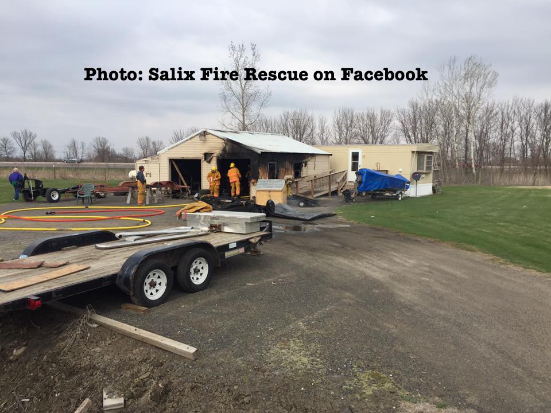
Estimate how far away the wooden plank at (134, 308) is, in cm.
536.3
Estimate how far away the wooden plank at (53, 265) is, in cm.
544.1
